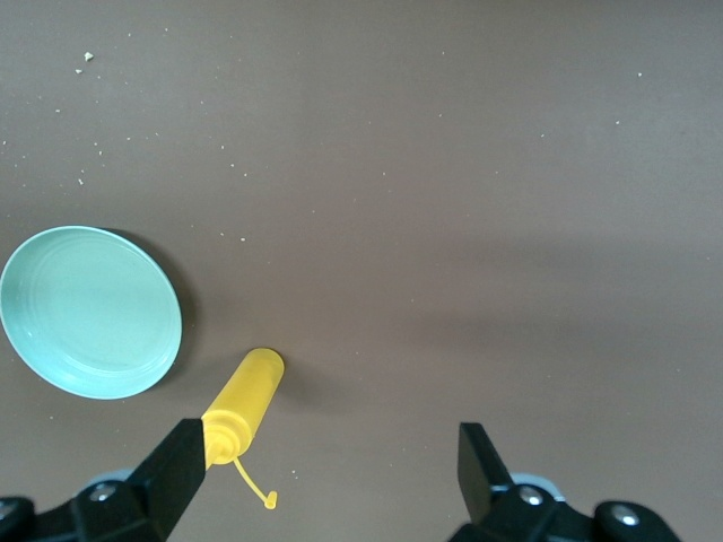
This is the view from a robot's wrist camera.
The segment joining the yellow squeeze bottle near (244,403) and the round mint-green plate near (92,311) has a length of 232 millimetres.
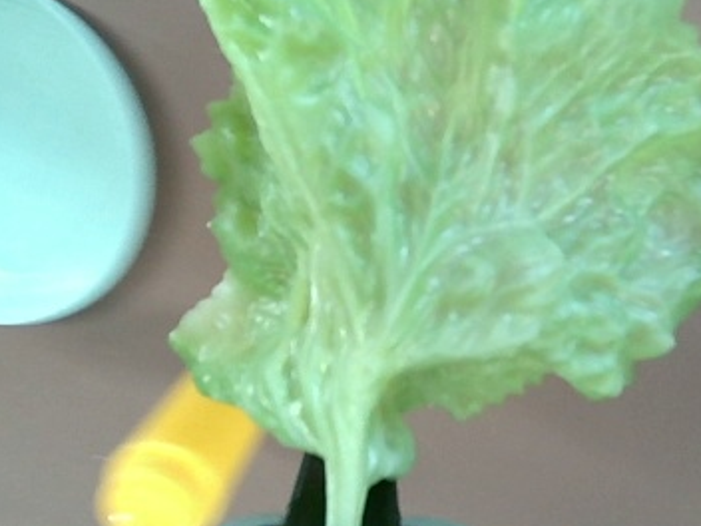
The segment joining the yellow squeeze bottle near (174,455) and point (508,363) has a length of 229 millimetres.
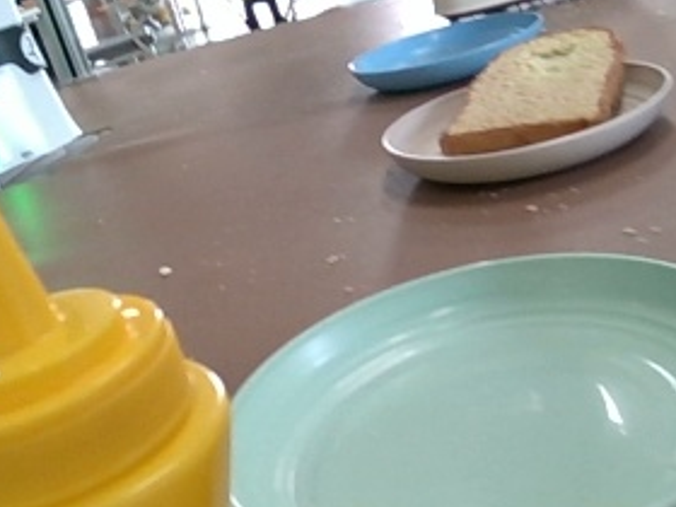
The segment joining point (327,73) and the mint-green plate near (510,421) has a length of 802 millimetres.
